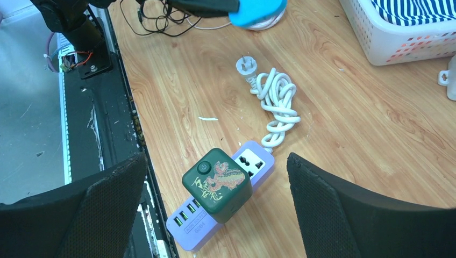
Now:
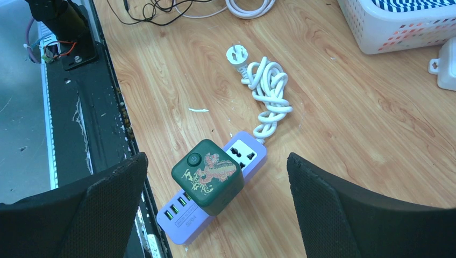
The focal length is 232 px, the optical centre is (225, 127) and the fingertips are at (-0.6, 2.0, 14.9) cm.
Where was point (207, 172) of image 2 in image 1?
[217, 181]
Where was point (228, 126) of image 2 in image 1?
[237, 135]
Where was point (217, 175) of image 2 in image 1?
[226, 183]
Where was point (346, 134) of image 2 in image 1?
[353, 144]
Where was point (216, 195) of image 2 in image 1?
[225, 203]
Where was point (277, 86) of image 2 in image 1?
[286, 97]
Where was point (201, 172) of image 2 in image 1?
[211, 180]
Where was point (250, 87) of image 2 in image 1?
[259, 97]
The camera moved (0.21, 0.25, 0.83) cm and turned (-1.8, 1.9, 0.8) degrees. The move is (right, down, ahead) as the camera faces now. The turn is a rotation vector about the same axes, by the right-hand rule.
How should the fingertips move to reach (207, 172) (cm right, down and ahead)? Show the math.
In image 1: (217, 181)
Lens distortion: small
Without the rotation = (217, 181) rotated by (1.8, -1.9, -0.8) degrees = (210, 174)
Parallax in x = 210 - 207 = 3 px, too small to triangulate
Estimated depth ~ 23.0 cm
Right of the camera = (x - centre x) * depth / focal length = (207 - 225) * 23.0 / 232 = -1.8 cm
Down from the camera = (y - centre y) * depth / focal length = (172 - 127) * 23.0 / 232 = 4.5 cm
Offset = (right, down, depth) - fingertips = (-1.8, 4.5, 23.0) - (-0.6, 2.0, 14.9) = (-1.2, 2.5, 8.1) cm
Would closing now pinch that exact spot? no
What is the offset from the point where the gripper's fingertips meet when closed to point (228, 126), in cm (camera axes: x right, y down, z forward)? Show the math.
In image 1: (237, 135)
Lens distortion: small
Without the rotation = (237, 135) rotated by (1.8, -1.9, -0.8) degrees = (229, 128)
Parallax in y = 128 - 126 = 2 px, too small to triangulate
Estimated depth ~ 35.6 cm
Right of the camera ~ 0.4 cm
Down from the camera ~ -0.3 cm
Offset = (right, down, depth) - fingertips = (0.4, -0.3, 35.6) - (-0.6, 2.0, 14.9) = (1.0, -2.3, 20.7) cm
Would closing now pinch that exact spot? no
